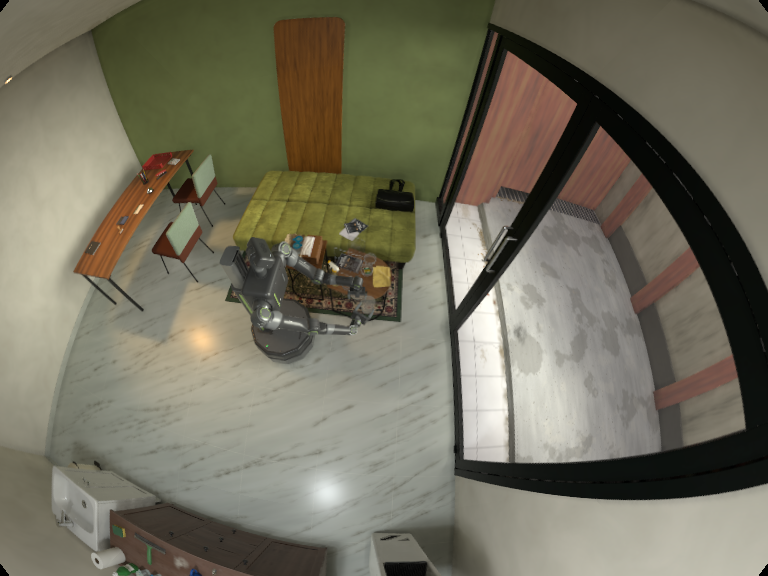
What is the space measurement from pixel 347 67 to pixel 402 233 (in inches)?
66.58

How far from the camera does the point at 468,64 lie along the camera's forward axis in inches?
75.70

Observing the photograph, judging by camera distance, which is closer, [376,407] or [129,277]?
[376,407]

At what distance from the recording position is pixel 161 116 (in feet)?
7.364

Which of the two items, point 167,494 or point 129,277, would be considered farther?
point 129,277

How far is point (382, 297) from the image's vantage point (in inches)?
105.42

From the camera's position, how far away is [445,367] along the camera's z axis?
2385 millimetres

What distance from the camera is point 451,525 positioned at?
166.8 cm

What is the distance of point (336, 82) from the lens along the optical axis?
216.4 centimetres

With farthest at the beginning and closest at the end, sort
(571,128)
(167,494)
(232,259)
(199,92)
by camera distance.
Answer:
1. (199,92)
2. (167,494)
3. (232,259)
4. (571,128)

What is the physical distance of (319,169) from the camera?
3.087 meters

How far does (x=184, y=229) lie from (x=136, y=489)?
7.813ft

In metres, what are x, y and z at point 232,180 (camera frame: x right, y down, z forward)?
(-2.007, -1.424, 3.223)

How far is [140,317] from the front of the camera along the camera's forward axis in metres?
2.253

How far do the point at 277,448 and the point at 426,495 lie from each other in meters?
1.229

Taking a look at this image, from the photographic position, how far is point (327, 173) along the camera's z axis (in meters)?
3.010

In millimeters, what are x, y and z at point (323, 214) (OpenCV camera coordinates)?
(-591, -718, 2676)

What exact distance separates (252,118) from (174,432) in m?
3.193

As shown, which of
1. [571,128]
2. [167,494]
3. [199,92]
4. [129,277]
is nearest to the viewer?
[571,128]

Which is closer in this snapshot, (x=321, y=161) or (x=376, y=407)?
(x=376, y=407)

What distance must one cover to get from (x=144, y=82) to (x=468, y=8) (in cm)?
344.6

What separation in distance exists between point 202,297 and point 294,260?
1.479 meters

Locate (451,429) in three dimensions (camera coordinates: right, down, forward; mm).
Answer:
(556, 1166, 2105)
